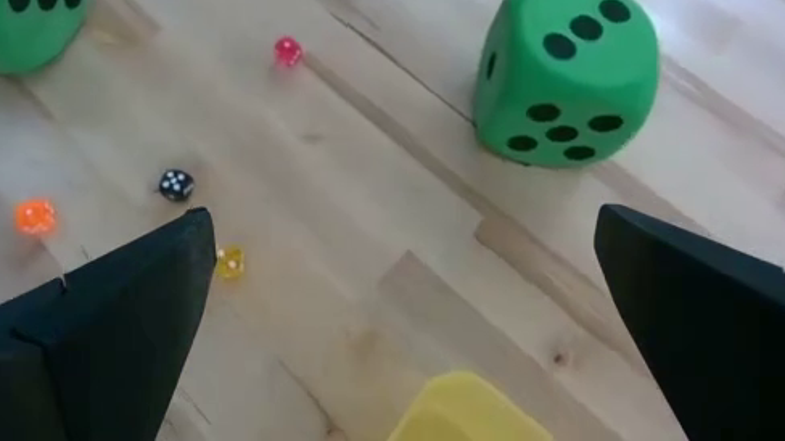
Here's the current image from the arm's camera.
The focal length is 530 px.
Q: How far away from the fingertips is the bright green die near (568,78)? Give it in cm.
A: about 17.4 centimeters
